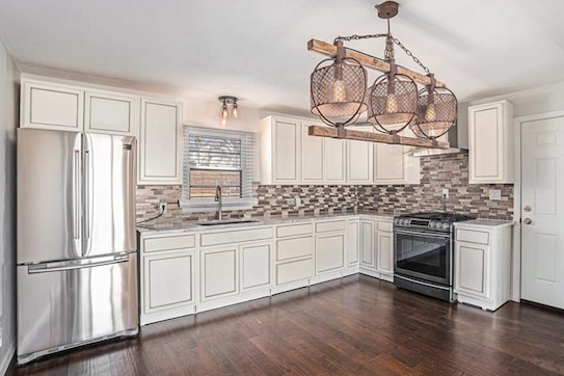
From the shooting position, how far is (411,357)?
2498mm

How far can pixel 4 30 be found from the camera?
2.42m

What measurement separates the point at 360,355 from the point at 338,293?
4.98 ft

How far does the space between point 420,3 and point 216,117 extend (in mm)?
2767

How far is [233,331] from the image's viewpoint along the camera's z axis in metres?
3.03

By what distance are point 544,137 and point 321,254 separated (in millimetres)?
2858

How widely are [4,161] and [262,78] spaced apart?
223cm

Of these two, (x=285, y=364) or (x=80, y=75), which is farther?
(x=80, y=75)

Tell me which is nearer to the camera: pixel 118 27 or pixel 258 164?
pixel 118 27

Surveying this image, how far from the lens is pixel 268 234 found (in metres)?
3.98

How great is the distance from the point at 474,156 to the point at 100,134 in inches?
153

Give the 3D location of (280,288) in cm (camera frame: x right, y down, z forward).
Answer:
(-1, 124, 411)

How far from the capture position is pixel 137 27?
2376mm

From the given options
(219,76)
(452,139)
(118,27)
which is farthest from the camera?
(452,139)

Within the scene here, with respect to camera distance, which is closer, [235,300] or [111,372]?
[111,372]

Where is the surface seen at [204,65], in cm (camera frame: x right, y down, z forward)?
(-70, -109, 307)

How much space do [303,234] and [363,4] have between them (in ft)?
9.30

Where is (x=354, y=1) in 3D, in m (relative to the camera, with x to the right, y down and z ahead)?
(0.43, -1.09, 2.00)

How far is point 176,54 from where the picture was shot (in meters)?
2.83

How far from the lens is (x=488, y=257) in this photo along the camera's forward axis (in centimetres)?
347

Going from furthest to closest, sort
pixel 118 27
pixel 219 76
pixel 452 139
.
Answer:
pixel 452 139 > pixel 219 76 > pixel 118 27

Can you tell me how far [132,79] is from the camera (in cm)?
348

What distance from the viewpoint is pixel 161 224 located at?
3722 mm
